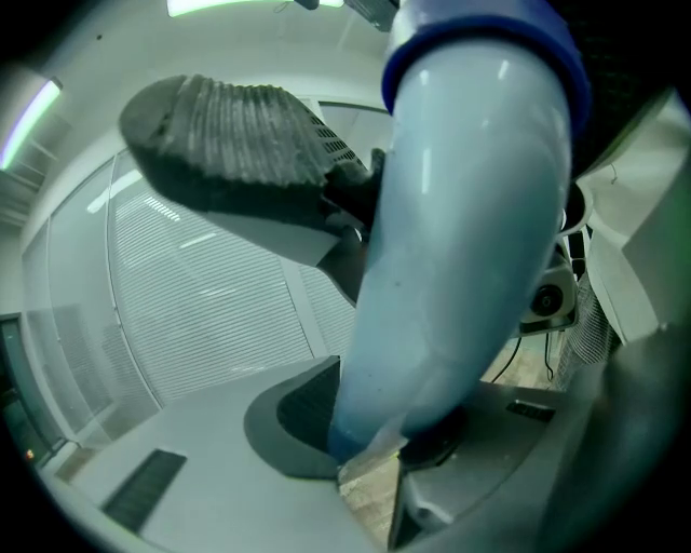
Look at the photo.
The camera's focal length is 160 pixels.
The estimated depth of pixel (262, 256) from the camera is 0.870 meters.
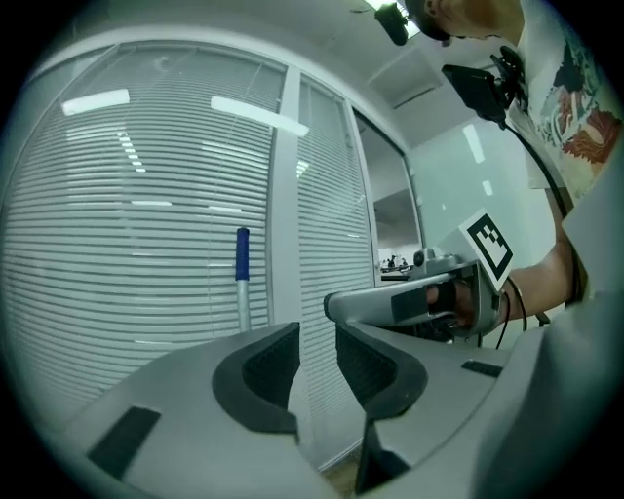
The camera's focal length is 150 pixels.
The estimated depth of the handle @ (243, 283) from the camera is 0.288 meters.
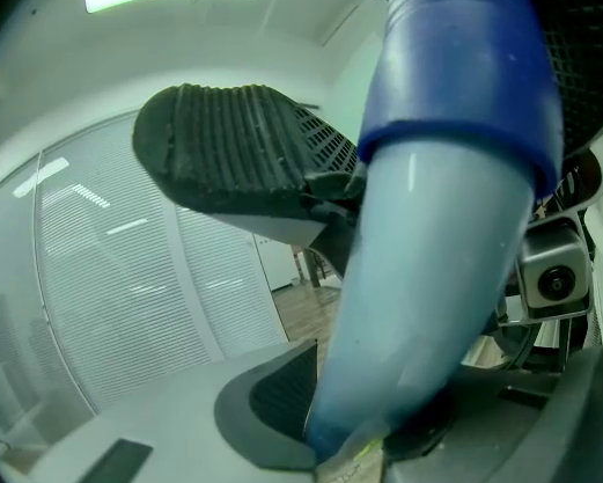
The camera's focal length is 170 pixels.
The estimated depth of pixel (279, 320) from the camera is 1.224 meters.
